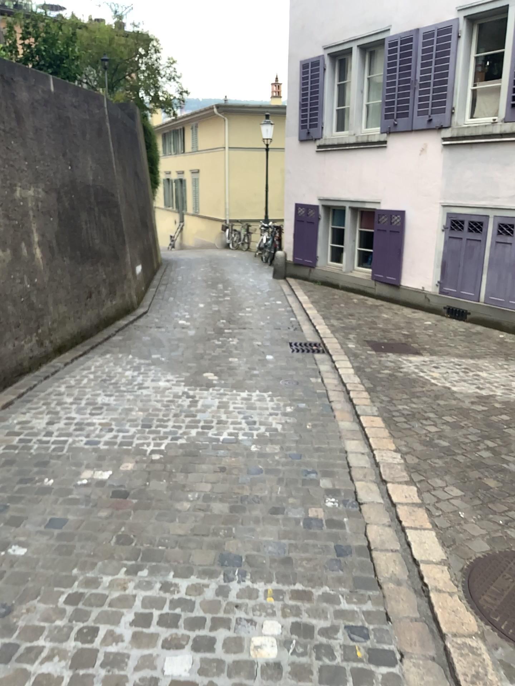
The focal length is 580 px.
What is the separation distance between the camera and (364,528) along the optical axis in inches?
110

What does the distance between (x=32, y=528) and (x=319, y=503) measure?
4.61 ft

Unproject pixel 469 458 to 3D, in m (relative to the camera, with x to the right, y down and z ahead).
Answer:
(1.32, 0.76, 3.56)

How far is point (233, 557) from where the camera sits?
8.25 ft

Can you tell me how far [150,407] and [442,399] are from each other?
2.32 m

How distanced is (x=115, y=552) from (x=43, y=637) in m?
0.53

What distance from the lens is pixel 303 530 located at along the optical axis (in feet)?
9.02

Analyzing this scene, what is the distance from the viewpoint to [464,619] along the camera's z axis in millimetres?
2137

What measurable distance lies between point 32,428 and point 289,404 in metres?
1.86

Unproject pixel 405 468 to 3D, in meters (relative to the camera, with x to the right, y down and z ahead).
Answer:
(0.86, 0.78, 3.35)

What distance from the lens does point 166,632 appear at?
2055 mm

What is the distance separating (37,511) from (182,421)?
140 cm

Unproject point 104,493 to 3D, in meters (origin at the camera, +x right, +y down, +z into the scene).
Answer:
(-0.79, 0.82, 3.00)

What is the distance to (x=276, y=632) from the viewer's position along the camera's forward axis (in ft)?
6.82

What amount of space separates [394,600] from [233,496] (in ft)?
3.40

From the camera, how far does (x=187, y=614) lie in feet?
7.06

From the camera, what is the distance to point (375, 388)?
4.81 meters

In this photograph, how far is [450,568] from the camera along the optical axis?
2441mm
